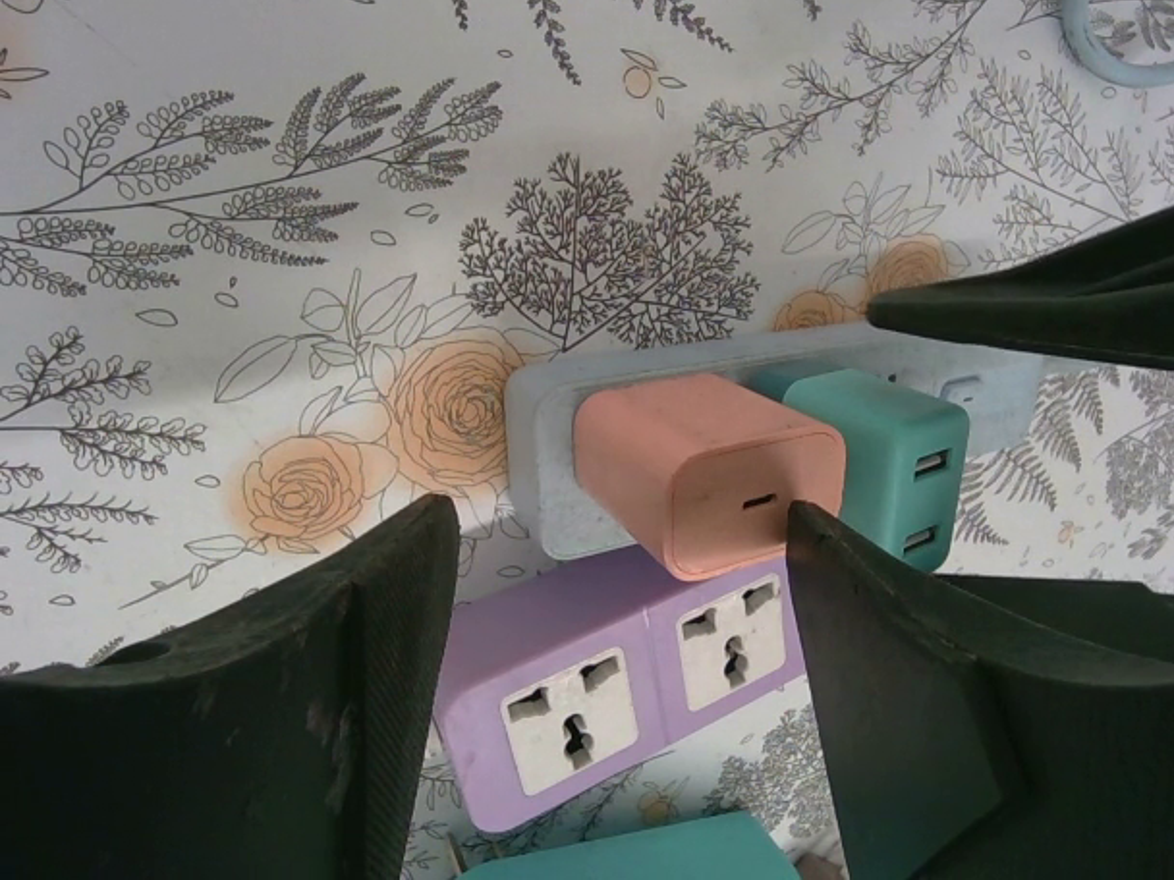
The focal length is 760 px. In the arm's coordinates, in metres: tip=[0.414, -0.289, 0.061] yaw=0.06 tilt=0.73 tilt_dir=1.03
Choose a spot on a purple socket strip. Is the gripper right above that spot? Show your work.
Purple socket strip: pixel (580, 695)
Going straight down, the gripper lands at: (616, 513)
Gap right in the image ≈ 0.002 m
Gap up in the image ≈ -0.061 m
Image right, in the arm's axes = (cos(yaw), sin(yaw)) = (cos(0.06), sin(0.06)) = (0.998, 0.060)
Image up, in the arm's axes = (-sin(yaw), cos(yaw)) = (-0.060, 0.998)
Move = gap right × image right + gap up × image up = 0.002 × (0.998, 0.060) + (-0.061) × (-0.060, 0.998) = (0.006, -0.061) m
New position = tip + move = (0.414, -0.289) + (0.006, -0.061) = (0.420, -0.350) m
Distance to move = √(0.006² + (-0.061)²) = 0.061 m
Lined up (within 0.02 m)? 0.061 ≥ 0.02, so no
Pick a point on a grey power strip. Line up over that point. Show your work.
Grey power strip: pixel (545, 458)
Going straight down, the gripper lands at: (616, 513)
Gap right in the image ≈ -0.004 m
Gap up in the image ≈ 0.003 m
Image right, in the arm's axes = (cos(yaw), sin(yaw)) = (cos(0.06), sin(0.06)) = (0.998, 0.060)
Image up, in the arm's axes = (-sin(yaw), cos(yaw)) = (-0.060, 0.998)
Move = gap right × image right + gap up × image up = -0.004 × (0.998, 0.060) + 0.003 × (-0.060, 0.998) = (-0.004, 0.003) m
New position = tip + move = (0.414, -0.289) + (-0.004, 0.003) = (0.410, -0.286) m
Distance to move = √((-0.004)² + 0.003²) = 0.005 m
Already lined up (within 0.02 m)? 0.005 < 0.02, so yes
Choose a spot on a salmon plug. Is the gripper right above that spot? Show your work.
Salmon plug: pixel (705, 475)
Going straight down, the gripper lands at: (616, 513)
Gap right in the image ≈ 0.011 m
Gap up in the image ≈ 0.011 m
Image right, in the arm's axes = (cos(yaw), sin(yaw)) = (cos(0.06), sin(0.06)) = (0.998, 0.060)
Image up, in the arm's axes = (-sin(yaw), cos(yaw)) = (-0.060, 0.998)
Move = gap right × image right + gap up × image up = 0.011 × (0.998, 0.060) + 0.011 × (-0.060, 0.998) = (0.010, 0.012) m
New position = tip + move = (0.414, -0.289) + (0.010, 0.012) = (0.424, -0.277) m
Distance to move = √(0.010² + 0.012²) = 0.016 m
Lined up (within 0.02 m)? 0.016 < 0.02, so yes
